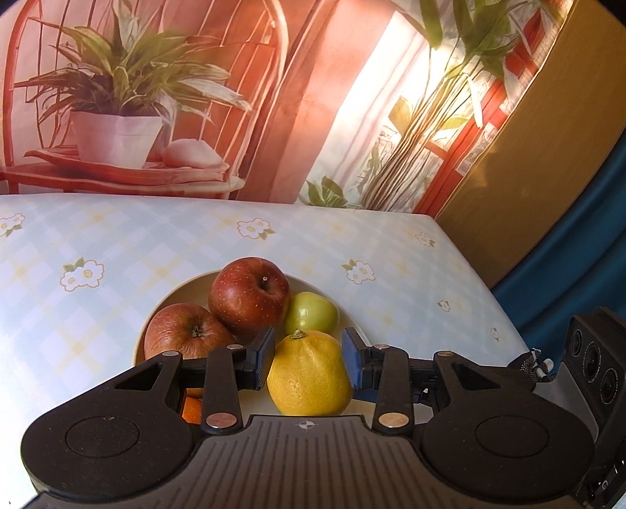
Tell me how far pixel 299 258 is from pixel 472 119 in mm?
478

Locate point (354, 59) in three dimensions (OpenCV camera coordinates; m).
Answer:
(0.068, -0.292, 0.339)

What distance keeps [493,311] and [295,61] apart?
0.49 metres

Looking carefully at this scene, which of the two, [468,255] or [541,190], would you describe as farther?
[468,255]

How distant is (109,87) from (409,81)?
0.44 meters

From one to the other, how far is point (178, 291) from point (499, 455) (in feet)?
0.73

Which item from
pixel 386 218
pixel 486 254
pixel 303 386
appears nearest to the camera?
pixel 303 386

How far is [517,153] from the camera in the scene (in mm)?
523

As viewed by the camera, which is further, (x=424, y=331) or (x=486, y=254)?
(x=486, y=254)

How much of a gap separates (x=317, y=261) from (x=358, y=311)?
76 mm

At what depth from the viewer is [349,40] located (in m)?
0.31

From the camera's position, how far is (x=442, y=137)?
0.50 meters

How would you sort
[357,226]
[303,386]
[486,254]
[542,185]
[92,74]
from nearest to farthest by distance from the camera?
[303,386]
[92,74]
[357,226]
[542,185]
[486,254]

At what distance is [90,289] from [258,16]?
348 mm

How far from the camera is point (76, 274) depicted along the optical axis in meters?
0.20

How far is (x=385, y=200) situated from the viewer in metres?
0.60

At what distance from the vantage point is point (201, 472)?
1.70 inches

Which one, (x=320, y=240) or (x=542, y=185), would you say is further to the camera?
(x=542, y=185)

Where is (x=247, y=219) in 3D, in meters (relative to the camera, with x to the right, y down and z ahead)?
(-0.072, -0.055, 0.348)

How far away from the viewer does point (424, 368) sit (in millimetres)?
90

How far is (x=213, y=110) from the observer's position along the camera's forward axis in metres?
0.34

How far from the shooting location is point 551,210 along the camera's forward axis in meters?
0.56

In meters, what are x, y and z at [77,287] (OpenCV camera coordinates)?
(-0.202, 0.020, 0.199)
